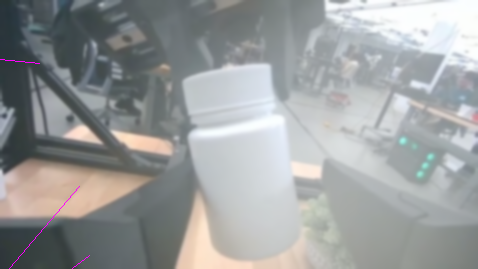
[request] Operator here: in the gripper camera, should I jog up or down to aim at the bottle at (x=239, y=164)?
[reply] up
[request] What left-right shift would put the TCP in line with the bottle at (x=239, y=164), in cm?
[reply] left by 1.1cm
